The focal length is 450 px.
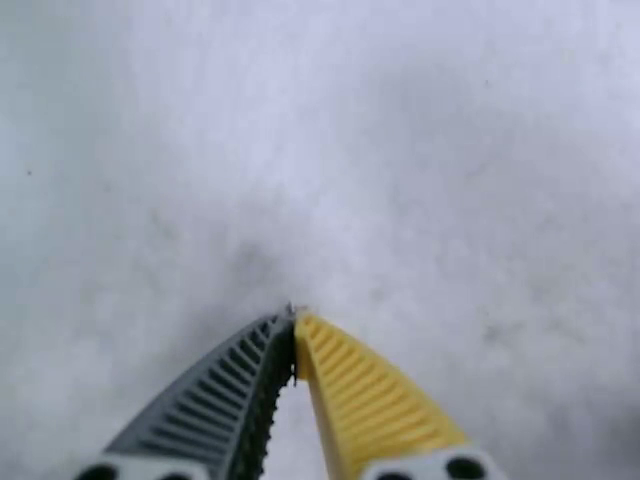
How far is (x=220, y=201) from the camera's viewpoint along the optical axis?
14.1 centimetres

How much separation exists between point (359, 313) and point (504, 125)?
0.243 feet

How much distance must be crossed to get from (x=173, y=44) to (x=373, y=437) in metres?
0.127

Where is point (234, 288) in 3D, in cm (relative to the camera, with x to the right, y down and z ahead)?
(-2.7, 1.4, 14.0)

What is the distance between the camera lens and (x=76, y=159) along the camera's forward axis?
0.464ft

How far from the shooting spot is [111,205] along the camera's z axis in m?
0.141

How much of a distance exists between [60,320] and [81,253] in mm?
22

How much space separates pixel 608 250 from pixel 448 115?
65 mm

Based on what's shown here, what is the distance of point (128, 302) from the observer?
14.0 centimetres

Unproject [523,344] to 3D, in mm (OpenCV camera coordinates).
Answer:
(63, 31, 140)

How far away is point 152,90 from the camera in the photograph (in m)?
0.142

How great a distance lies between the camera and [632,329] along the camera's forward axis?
0.459 feet

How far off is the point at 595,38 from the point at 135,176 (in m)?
0.151

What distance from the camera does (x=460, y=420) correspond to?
139 millimetres

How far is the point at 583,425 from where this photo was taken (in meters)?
0.139

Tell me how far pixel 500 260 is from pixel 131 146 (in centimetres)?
12.0

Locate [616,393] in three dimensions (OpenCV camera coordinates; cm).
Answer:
(9.1, 4.7, 13.9)

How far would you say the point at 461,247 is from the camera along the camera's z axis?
0.461 ft
